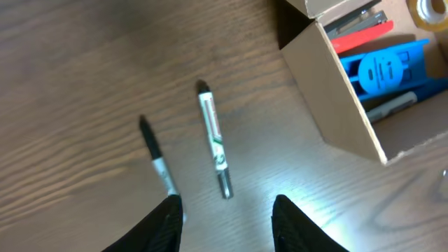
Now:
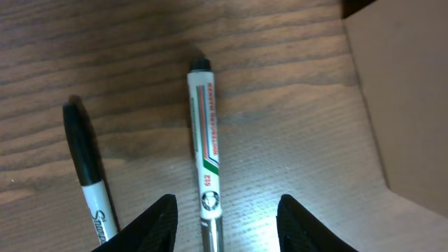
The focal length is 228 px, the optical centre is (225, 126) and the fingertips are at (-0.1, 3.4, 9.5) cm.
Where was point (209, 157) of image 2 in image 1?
[216, 136]
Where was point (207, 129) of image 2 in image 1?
[212, 121]
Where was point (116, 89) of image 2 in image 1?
[162, 108]
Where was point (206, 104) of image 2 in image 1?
[210, 109]
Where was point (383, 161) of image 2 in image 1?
[319, 126]
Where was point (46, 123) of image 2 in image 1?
[130, 130]
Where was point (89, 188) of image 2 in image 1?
[157, 160]
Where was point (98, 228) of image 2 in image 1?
[163, 181]
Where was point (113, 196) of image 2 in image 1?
[168, 164]
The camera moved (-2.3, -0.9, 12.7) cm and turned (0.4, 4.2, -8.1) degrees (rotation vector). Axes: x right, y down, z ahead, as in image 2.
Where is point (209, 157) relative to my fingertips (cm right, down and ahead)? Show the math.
In image 1: (216, 136)
Lens distortion: small
With the camera's turn undone = (216, 136) rotated by (-0.4, -4.2, 8.1) degrees = (198, 135)
Shift in y = 135 - 157 = -22 px
Pixels from centre = 135 - 126 = 9 px
Depth = (focal length * move down - pixels from centre * move ahead) / shift = (228 * (-0.9) - 9 * 12.7) / (-22) = (-205.2 - 114.3) / (-22) = -319.5 / (-22) = 14.5 cm
Right of the camera = (x - centre x) * depth / focal length = (209 - 225) * 14.5 / 228 = -1.0 cm
Down from the camera = (y - centre y) * depth / focal length = (157 - 126) * 14.5 / 228 = 2.0 cm
From the fingertips = (right, down, depth) - fingertips = (-1.0, 2.0, 14.5) - (-0.1, 3.4, 9.5) = (-0.9, -1.4, 5.0) cm
Between the fingers? no
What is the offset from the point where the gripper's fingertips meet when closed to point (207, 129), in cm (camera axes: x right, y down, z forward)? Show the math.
In image 1: (212, 121)
Lens distortion: small
With the camera's turn undone = (212, 121) rotated by (-0.4, -4.2, 8.1) degrees = (196, 120)
Shift in x = 196 - 207 = -11 px
Pixels from centre = 196 - 225 = -29 px
Depth = (focal length * move right - pixels from centre * move ahead) / shift = (228 * (-2.3) - (-29) * 12.7) / (-11) = (-524.4 - (-368.3)) / (-11) = -156.1 / (-11) = 14.2 cm
Right of the camera = (x - centre x) * depth / focal length = (207 - 225) * 14.2 / 228 = -1.1 cm
Down from the camera = (y - centre y) * depth / focal length = (129 - 126) * 14.2 / 228 = 0.2 cm
From the fingertips = (right, down, depth) - fingertips = (-1.1, 0.2, 14.2) - (-0.1, 3.4, 9.5) = (-1.0, -3.2, 4.7) cm
Between the fingers? no
